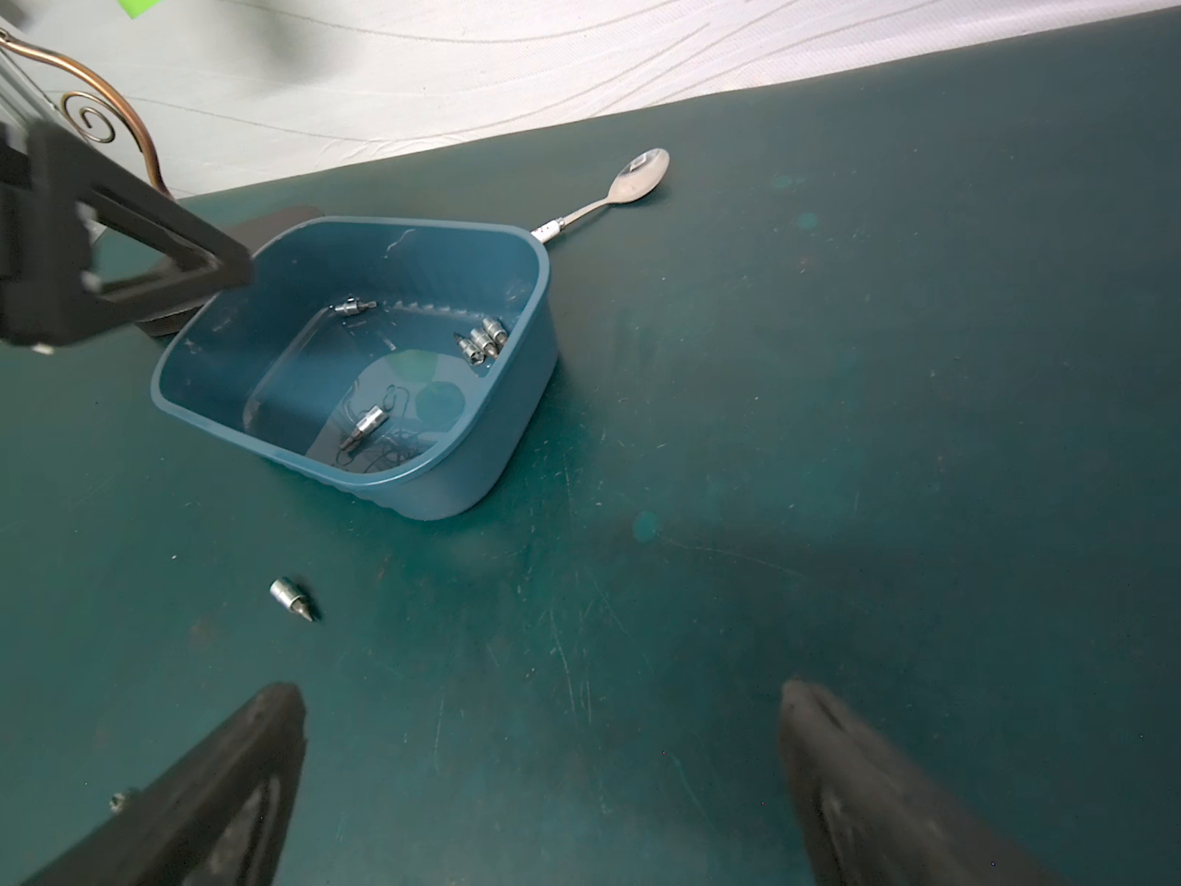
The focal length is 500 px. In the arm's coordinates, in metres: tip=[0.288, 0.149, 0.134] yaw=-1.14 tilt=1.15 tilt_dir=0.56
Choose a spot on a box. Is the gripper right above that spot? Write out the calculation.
Box: at (484, 460)
Going straight down, the gripper lands at: (614, 788)
Offset right in the image: about -0.049 m
Offset up in the image: about 0.130 m
Image right, in the arm's axes = (cos(yaw), sin(yaw)) = (cos(-1.14), sin(-1.14)) = (0.418, -0.909)
Image up, in the arm's axes = (-sin(yaw), cos(yaw)) = (0.909, 0.418)
Move = offset right * image right + offset up * image up = -0.049 * (0.418, -0.909) + 0.130 * (0.909, 0.418) = (0.098, 0.099) m
New position = tip + move = (0.288, 0.149) + (0.098, 0.099) = (0.386, 0.248) m
Length of the move = sqrt(0.098^2 + 0.099^2) = 0.139 m
Lined up (within 0.02 m)? 0.139 >= 0.02, so no
